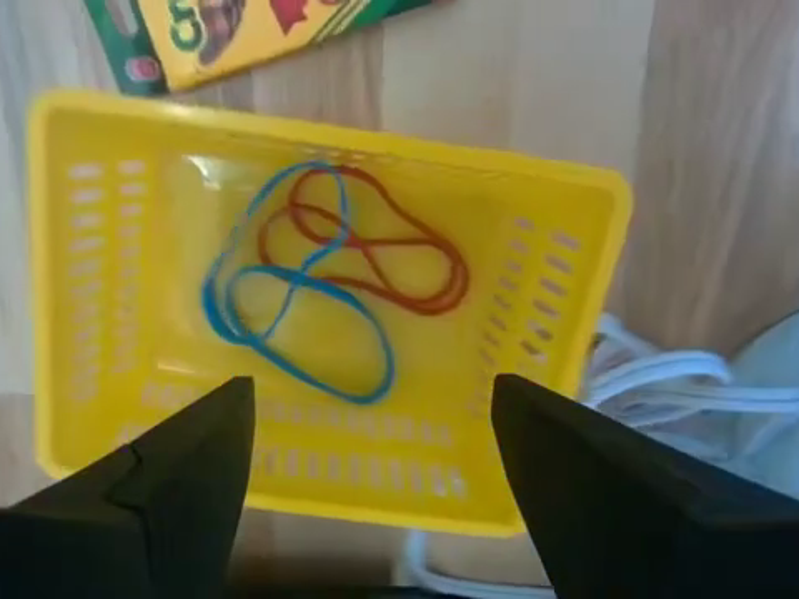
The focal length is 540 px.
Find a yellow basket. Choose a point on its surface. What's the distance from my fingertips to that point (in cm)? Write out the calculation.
Where the fingertips would meet: at (381, 398), depth ≈ 11.0 cm
Yellow basket: at (97, 333), depth ≈ 17.3 cm
Forward = object depth − fingertip depth = 17.3 − 11.0 = 6.3 cm
Right of the fingertips ≈ -8.5 cm
Down from the fingertips ≈ -1.0 cm
Total distance = √(forward² + right² + down²) = √(6.3² + (-8.5)² + (-1.0)²) = 10.6 cm
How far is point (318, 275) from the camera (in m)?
0.199
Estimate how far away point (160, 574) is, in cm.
6.2
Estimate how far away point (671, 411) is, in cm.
16.5
